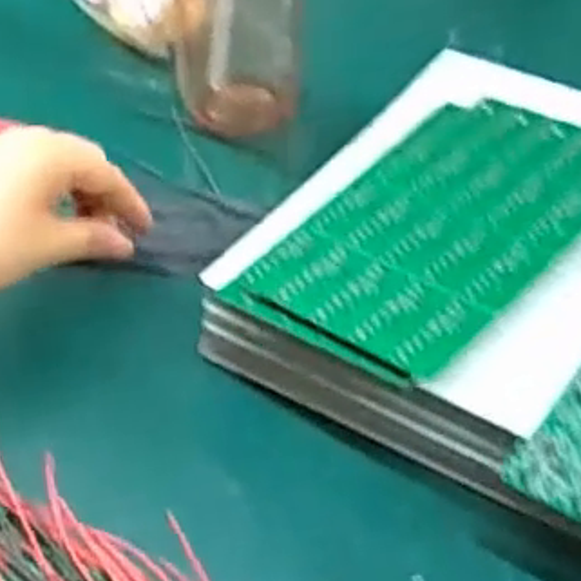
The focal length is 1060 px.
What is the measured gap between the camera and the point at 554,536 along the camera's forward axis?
0.417 metres

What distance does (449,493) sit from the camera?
0.433 meters

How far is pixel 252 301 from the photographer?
456 mm

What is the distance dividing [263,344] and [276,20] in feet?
0.799

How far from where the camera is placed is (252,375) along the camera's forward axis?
0.475 metres

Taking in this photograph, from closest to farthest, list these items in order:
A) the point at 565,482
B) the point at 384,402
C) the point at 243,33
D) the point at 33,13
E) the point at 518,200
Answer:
the point at 565,482 < the point at 384,402 < the point at 518,200 < the point at 243,33 < the point at 33,13

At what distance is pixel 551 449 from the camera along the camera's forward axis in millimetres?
404

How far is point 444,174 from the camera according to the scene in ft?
1.682

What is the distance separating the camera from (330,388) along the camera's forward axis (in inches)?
17.83

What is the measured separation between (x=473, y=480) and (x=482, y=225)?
117 mm

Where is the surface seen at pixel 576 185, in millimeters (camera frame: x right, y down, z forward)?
(129, -47, 494)

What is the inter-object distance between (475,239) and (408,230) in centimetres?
3.0

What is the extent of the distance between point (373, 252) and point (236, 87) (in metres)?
0.210

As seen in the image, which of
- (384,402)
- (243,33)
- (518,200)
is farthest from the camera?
(243,33)

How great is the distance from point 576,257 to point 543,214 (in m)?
0.026

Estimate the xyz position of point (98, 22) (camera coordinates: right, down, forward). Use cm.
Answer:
(-12.7, -17.7, 70.0)

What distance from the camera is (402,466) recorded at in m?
0.443

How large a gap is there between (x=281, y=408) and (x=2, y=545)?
13.5cm

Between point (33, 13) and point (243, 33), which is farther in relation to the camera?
point (33, 13)

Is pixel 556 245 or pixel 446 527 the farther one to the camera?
pixel 556 245

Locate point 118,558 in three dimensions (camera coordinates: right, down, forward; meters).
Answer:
(-0.065, 0.101, 0.395)

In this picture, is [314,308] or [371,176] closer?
[314,308]

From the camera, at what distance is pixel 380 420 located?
445 mm
